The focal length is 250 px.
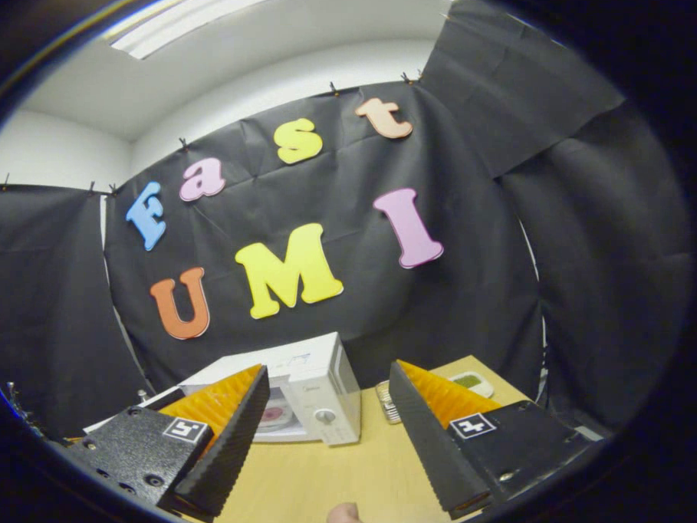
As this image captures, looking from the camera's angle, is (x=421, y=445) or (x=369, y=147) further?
(x=369, y=147)

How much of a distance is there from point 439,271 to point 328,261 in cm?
39.6

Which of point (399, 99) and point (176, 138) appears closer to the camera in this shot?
point (399, 99)

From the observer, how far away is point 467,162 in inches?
33.01

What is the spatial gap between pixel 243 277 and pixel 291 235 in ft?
0.859

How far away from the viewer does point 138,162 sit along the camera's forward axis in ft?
3.824

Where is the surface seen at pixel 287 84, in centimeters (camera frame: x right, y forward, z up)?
(-30.2, 104.1, 116.9)

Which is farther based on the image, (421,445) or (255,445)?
(255,445)

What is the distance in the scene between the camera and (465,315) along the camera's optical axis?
2.660 feet

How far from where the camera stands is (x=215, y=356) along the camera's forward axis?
32.46 inches

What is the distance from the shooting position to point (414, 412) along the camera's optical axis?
0.098 m

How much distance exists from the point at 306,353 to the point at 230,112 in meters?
1.584

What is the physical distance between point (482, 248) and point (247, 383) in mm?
912

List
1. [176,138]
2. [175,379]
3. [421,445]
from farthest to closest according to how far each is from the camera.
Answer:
[176,138] → [175,379] → [421,445]

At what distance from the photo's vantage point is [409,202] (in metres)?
0.844

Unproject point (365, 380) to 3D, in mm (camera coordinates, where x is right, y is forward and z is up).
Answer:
(73, 801, -489)

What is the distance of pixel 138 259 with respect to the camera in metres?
0.829

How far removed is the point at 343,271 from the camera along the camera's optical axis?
2.803ft

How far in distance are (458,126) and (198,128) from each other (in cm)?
151.4

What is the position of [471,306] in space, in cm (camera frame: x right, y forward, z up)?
(45.8, 81.2, -17.9)

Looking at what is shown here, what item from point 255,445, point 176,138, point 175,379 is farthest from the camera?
point 176,138

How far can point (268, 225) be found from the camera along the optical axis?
2.887ft

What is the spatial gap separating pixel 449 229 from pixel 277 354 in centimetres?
74.8
